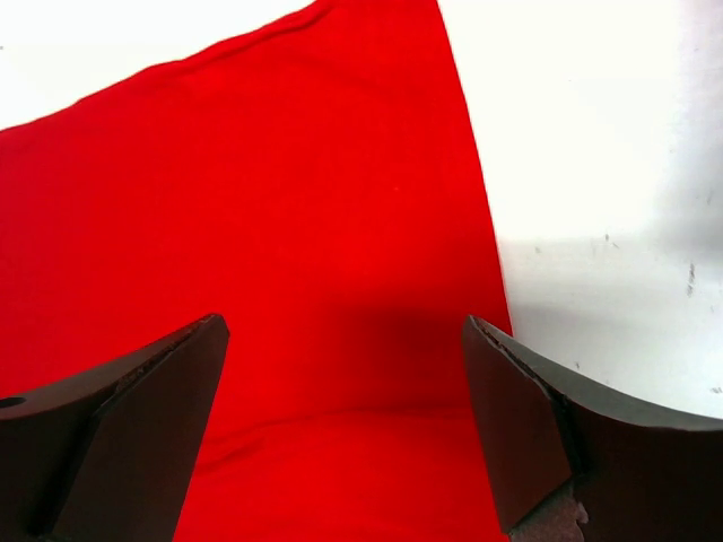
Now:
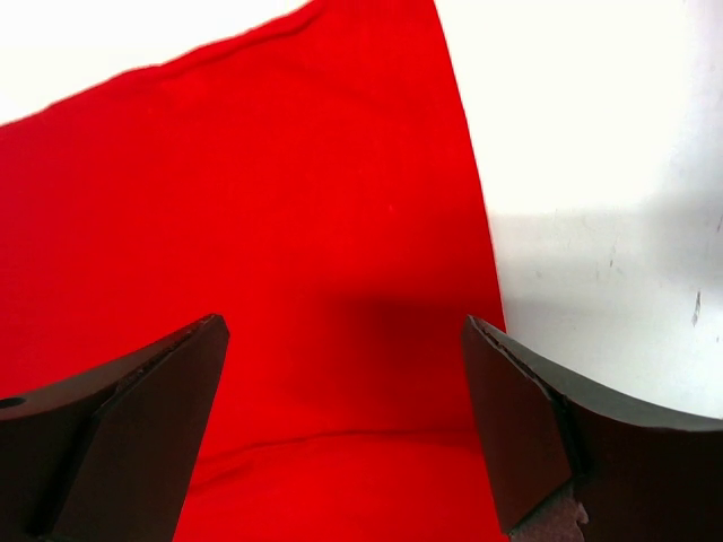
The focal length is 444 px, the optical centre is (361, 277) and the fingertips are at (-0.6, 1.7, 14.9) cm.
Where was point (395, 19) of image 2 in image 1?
[400, 14]
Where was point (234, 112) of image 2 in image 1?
[249, 103]
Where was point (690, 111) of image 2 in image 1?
[685, 101]
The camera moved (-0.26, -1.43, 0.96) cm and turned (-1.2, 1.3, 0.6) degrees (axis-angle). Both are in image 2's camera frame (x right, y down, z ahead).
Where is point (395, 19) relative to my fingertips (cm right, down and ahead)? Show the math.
Same point in image 1: (400, 14)
Lens distortion: small
Corrected for the turn = (400, 14) rotated by (1.2, -1.3, -0.6) degrees = (387, 1)
Disparity in y = 1 - 19 = -18 px
Pixels from centre = 1 - 277 = -276 px
Depth = (focal length * move down - pixels from centre * move ahead) / disparity = (444 * (-1.43) - (-276) * 0.96) / (-18) = (-634.92 - (-264.96)) / (-18) = -369.96 / (-18) = 20.6 cm
Right of the camera = (x - centre x) * depth / focal length = (395 - 361) * 20.6 / 444 = 1.6 cm
Down from the camera = (y - centre y) * depth / focal length = (19 - 277) * 20.6 / 444 = -12.0 cm
Offset = (right, down, depth) - fingertips = (1.6, -12.0, 20.6) - (-0.6, 1.7, 14.9) = (2.2, -13.7, 5.7) cm
Between the fingers? no
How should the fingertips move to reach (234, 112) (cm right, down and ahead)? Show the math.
Same point in image 1: (249, 103)
Lens distortion: small
Corrected for the turn = (249, 103) rotated by (1.2, -1.3, -0.6) degrees = (235, 92)
Disparity in y = 92 - 112 = -20 px
Pixels from centre = 92 - 277 = -185 px
Depth = (focal length * move down - pixels from centre * move ahead) / disparity = (444 * (-1.43) - (-185) * 0.96) / (-20) = (-634.92 - (-177.6)) / (-20) = -457.32 / (-20) = 22.9 cm
Right of the camera = (x - centre x) * depth / focal length = (234 - 361) * 22.9 / 444 = -6.6 cm
Down from the camera = (y - centre y) * depth / focal length = (112 - 277) * 22.9 / 444 = -8.5 cm
Offset = (right, down, depth) - fingertips = (-6.6, -8.5, 22.9) - (-0.6, 1.7, 14.9) = (-6.0, -10.2, 8.0) cm
Between the fingers? no
